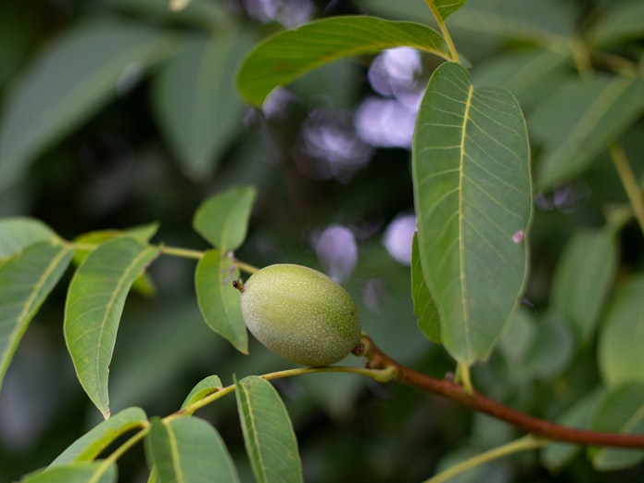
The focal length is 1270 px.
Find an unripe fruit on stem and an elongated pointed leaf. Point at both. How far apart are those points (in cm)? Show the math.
Unripe fruit on stem: pixel (300, 314), depth ≈ 39.6 cm
Elongated pointed leaf: pixel (471, 207), depth ≈ 37.6 cm
Offset across the image ≈ 5.8 cm
Depth offset = 39.6 - 37.6 = 2.0 cm
Distance = √(offset across the image² + depth offset²) = √(5.8² + 2.0²) = 6.1 cm
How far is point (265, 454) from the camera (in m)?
0.380
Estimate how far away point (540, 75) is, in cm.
62.7
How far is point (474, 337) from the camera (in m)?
0.364
